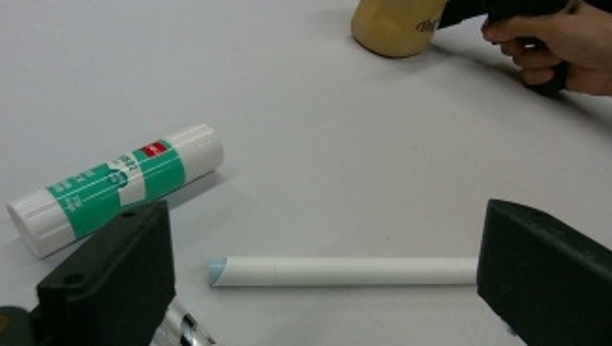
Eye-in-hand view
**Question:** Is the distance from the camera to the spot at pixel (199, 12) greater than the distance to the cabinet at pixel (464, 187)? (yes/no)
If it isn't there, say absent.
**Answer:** absent

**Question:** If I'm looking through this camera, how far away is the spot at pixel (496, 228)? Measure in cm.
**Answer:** 9.0

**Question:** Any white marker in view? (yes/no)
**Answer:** yes

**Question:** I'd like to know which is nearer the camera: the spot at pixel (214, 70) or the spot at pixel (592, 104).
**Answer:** spot at pixel (214, 70)

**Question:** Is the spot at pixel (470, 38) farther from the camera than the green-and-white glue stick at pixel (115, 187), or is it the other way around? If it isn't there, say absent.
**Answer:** spot at pixel (470, 38)

